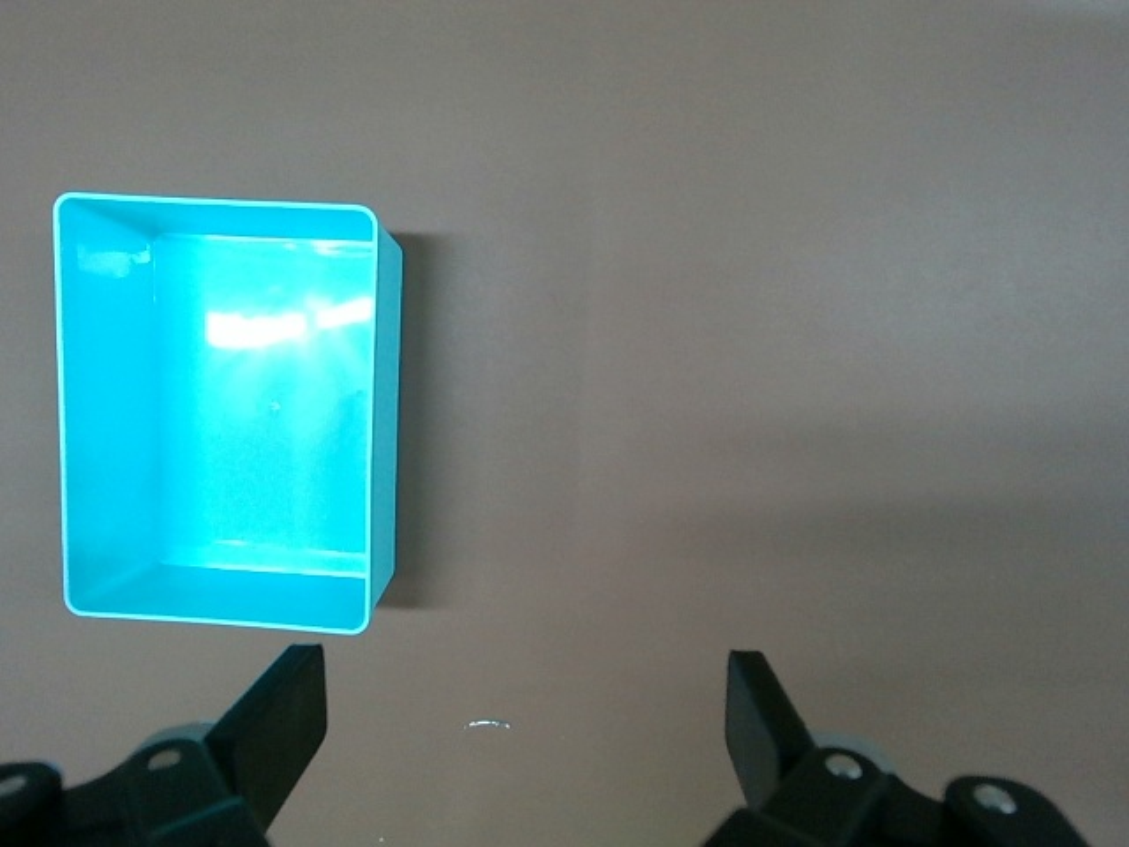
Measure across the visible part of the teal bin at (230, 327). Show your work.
True size ≈ 32.1 cm
Opposite edges: (218, 622), (229, 202)
Apparent size = √((229 - 218)² + (622 - 202)²) = 420 px
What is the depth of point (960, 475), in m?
0.60
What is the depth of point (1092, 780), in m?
0.62
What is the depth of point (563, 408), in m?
0.60
